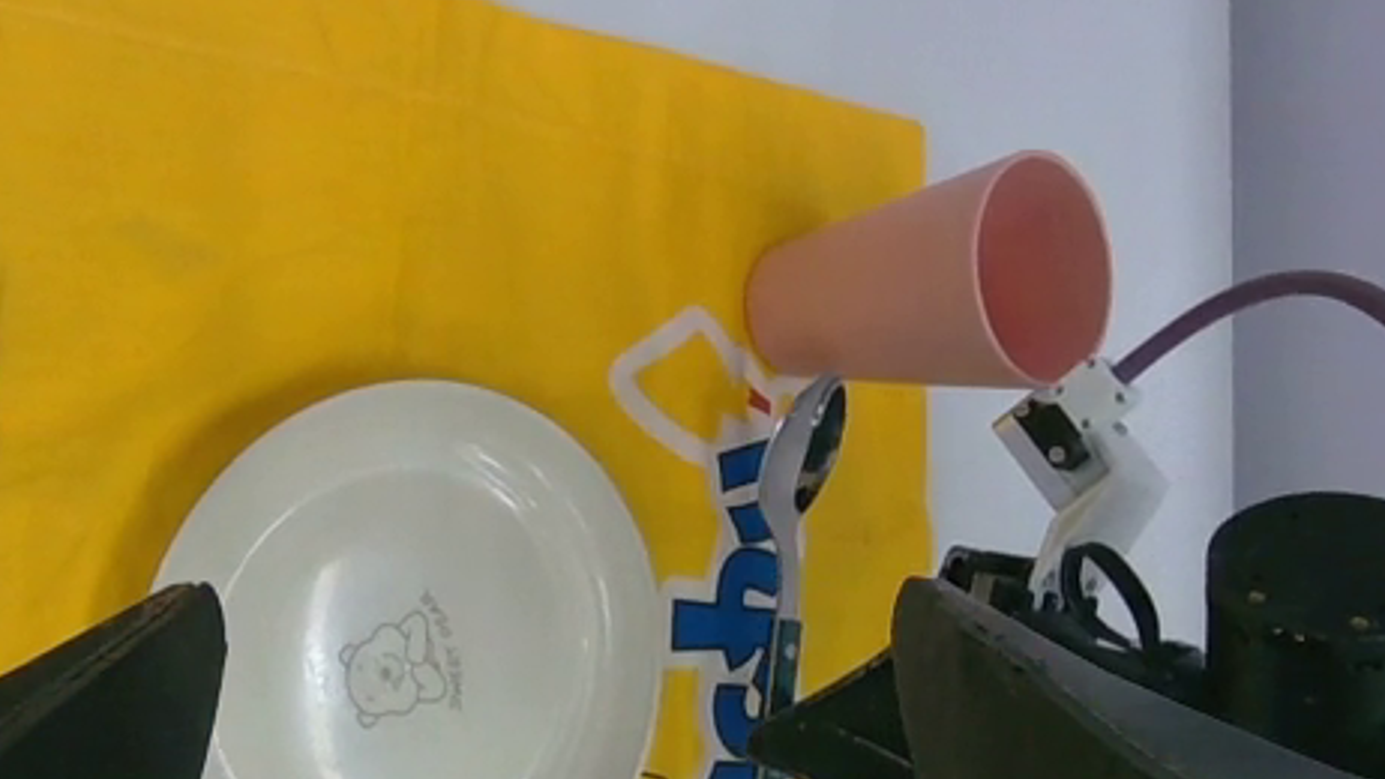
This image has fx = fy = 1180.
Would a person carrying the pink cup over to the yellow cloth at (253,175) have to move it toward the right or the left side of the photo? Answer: left
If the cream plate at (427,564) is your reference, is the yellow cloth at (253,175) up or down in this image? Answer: up
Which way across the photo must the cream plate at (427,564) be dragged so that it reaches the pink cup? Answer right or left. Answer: right
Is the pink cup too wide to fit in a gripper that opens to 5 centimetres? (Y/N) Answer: Y.
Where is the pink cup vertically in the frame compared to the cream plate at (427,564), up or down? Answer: up
